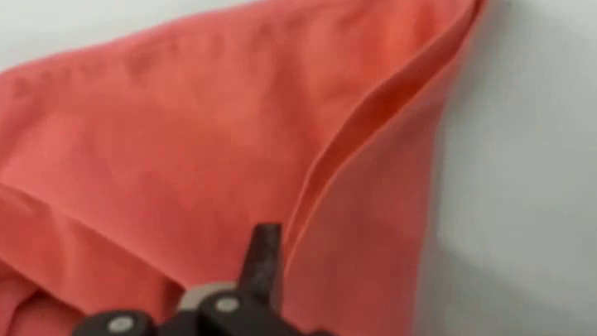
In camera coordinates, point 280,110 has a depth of 21 centimeters.
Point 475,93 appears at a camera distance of 19 centimeters.
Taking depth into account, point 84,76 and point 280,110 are 7 centimeters apart.
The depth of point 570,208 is 21 centimeters.
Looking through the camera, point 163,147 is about 22 centimeters away.
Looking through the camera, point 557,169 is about 20 centimeters away.
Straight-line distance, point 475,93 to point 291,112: 6 centimeters.
